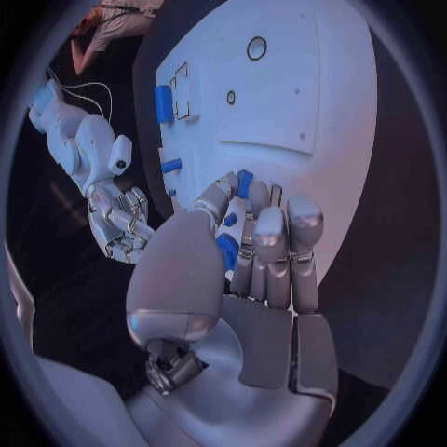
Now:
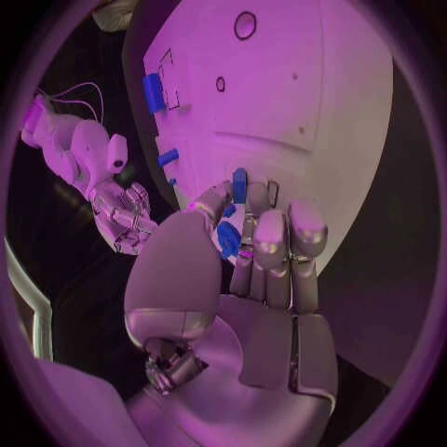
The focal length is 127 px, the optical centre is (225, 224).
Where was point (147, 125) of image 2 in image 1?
[151, 135]
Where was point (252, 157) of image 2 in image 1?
[256, 164]
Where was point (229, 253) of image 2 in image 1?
[228, 267]
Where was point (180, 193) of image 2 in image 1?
[178, 204]
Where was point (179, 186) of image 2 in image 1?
[178, 197]
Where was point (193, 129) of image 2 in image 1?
[199, 139]
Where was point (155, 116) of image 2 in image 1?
[160, 127]
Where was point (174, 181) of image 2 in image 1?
[174, 192]
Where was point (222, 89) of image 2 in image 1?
[231, 102]
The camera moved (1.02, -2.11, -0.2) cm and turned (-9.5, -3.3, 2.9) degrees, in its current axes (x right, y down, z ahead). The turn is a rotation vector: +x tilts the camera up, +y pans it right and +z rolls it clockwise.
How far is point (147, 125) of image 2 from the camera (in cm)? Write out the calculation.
Same point in image 1: (151, 135)
Lens distortion: too large to triangulate
Estimated depth ~ 29.2 cm
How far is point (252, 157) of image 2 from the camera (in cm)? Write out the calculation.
Same point in image 1: (256, 164)
Lens distortion: too large to triangulate
Estimated depth ~ 12.0 cm
